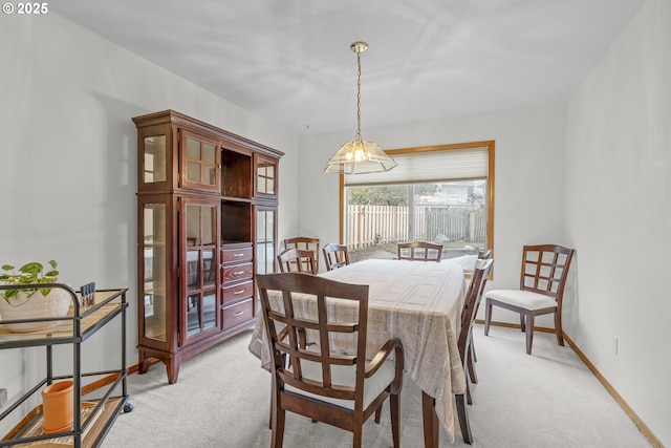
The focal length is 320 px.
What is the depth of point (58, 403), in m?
1.514
